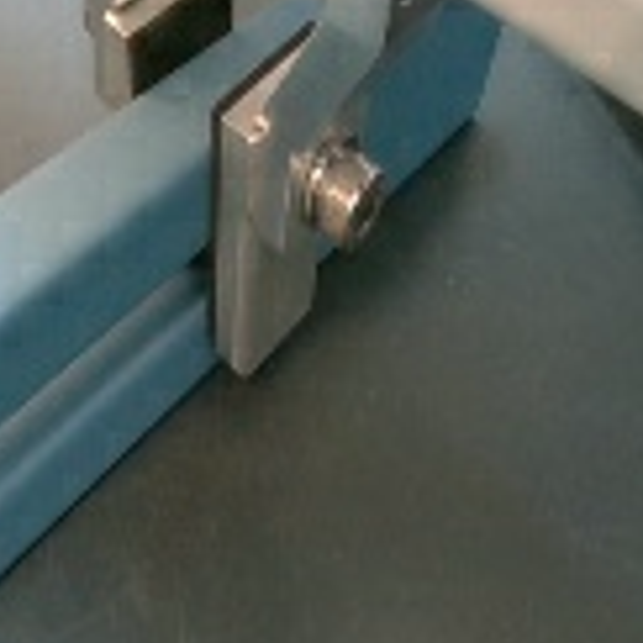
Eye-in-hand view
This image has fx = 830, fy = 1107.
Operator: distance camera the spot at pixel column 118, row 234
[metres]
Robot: 0.117
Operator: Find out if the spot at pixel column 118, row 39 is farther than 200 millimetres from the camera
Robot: no
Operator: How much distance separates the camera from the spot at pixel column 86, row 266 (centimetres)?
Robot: 11.3
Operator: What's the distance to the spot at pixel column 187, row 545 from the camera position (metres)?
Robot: 0.130
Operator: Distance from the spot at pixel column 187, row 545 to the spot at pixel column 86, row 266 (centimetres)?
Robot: 3.9
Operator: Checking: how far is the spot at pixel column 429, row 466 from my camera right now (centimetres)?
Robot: 14.8
